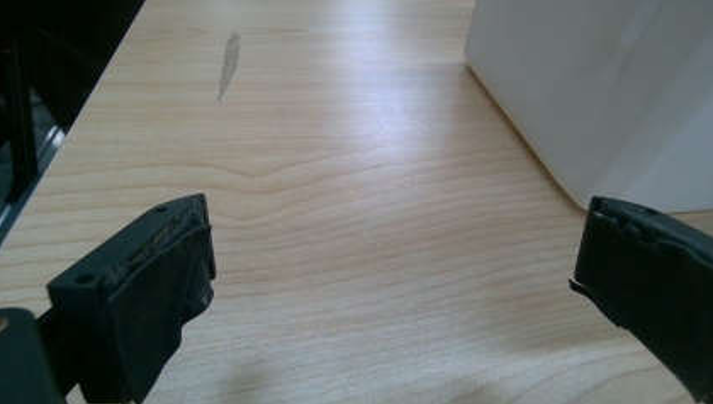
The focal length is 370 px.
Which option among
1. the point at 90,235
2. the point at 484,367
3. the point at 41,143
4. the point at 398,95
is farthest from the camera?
the point at 41,143

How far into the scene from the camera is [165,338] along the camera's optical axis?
69 mm

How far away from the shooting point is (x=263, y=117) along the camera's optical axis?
0.201m

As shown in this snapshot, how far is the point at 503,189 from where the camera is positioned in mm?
176

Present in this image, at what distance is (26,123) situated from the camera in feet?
2.742

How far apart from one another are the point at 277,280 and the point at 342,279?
2.4cm

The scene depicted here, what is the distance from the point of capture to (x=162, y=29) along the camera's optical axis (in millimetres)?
264

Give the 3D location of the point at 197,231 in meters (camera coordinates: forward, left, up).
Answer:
(0.078, 0.034, -0.006)

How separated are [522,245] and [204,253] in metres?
0.125

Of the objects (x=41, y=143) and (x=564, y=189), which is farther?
(x=41, y=143)

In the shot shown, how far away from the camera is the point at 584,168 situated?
159 mm

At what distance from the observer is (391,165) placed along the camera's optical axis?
18.1 centimetres

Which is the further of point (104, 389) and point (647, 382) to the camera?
point (647, 382)

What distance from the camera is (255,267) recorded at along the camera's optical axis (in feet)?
0.450

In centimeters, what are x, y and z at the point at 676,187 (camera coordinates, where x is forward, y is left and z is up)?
(15.0, -13.2, 0.6)

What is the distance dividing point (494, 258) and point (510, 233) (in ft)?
0.054

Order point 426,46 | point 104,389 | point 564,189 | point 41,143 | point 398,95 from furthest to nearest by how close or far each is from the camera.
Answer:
point 41,143 > point 426,46 > point 398,95 > point 564,189 > point 104,389

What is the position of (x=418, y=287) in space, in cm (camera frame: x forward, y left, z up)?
(13.6, -2.3, -3.2)

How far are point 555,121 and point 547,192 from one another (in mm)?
34

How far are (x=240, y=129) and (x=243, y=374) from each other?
12.4 cm

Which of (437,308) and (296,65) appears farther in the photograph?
(296,65)

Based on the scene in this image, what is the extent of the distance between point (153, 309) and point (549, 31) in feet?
0.628

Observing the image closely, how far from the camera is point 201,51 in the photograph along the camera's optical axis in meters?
0.247
